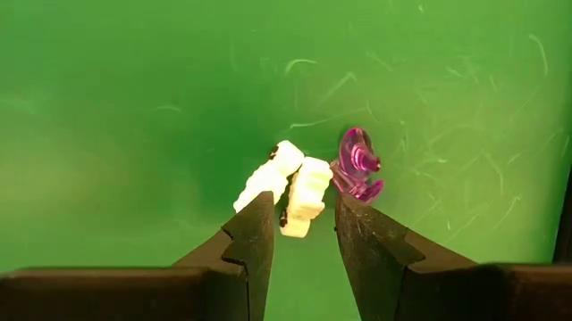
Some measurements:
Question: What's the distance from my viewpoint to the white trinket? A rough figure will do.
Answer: 0.12 metres.

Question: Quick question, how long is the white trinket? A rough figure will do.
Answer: 0.04 metres.

